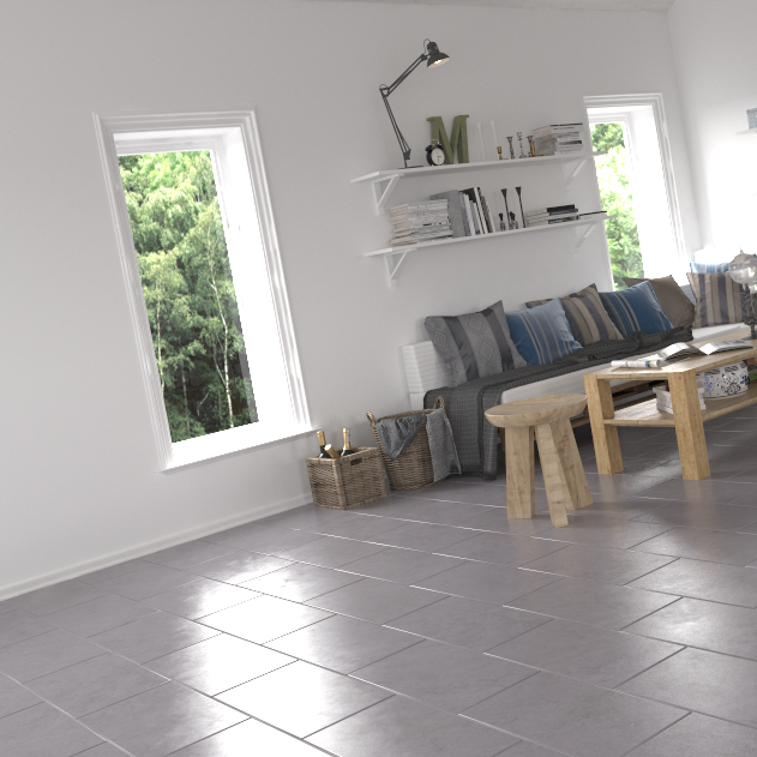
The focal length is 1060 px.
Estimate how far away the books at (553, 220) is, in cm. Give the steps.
Edges: (528, 222), (578, 217)
Actual size ~ 31.8 cm
Size in the image = sqrt((578 - 528)**2 + (222 - 217)**2) = 50 px
Depth = focal length * actual size / size in the image = 1060 * 31.8 / 50 = 674.2 cm
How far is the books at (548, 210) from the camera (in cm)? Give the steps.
Edges: (525, 214), (576, 208)
Actual size ~ 31.9 cm
Size in the image = sqrt((576 - 525)**2 + (214 - 208)**2) = 51 px
Depth = focal length * actual size / size in the image = 1060 * 31.9 / 51 = 663.0 cm
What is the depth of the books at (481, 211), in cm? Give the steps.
Edges: (476, 187), (488, 233)
Actual size ~ 27.4 cm
Size in the image = sqrt((488 - 476)**2 + (233 - 187)**2) = 48 px
Depth = focal length * actual size / size in the image = 1060 * 27.4 / 48 = 605.1 cm
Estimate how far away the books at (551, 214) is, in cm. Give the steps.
Edges: (526, 217), (578, 212)
Actual size ~ 32.8 cm
Size in the image = sqrt((578 - 526)**2 + (217 - 212)**2) = 52 px
Depth = focal length * actual size / size in the image = 1060 * 32.8 / 52 = 668.6 cm
